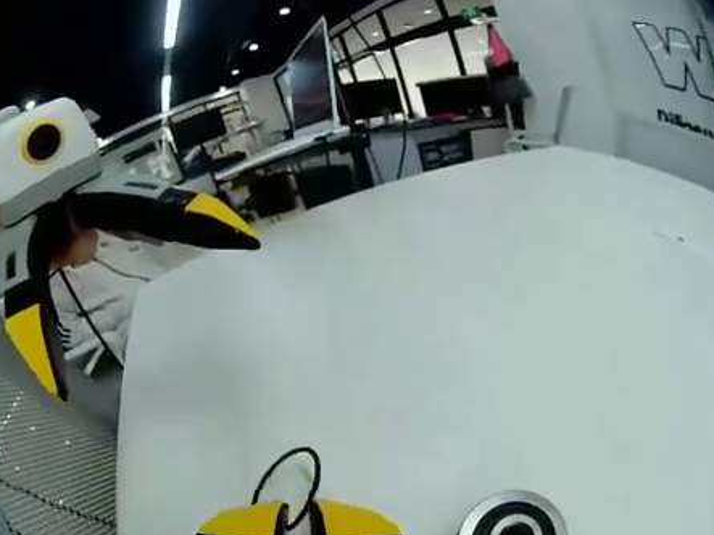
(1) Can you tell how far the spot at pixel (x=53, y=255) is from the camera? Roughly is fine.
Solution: 17 cm
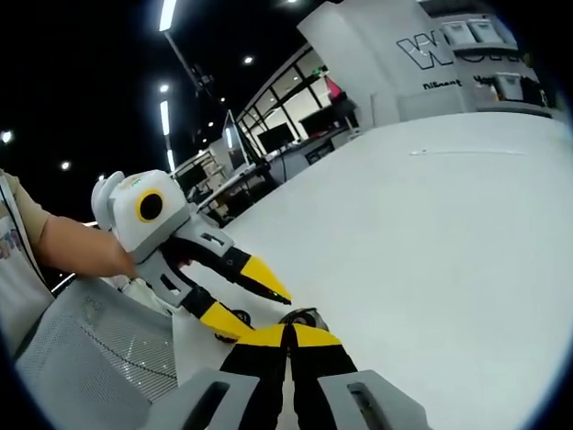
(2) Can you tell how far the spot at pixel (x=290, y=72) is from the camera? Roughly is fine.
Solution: 284 cm
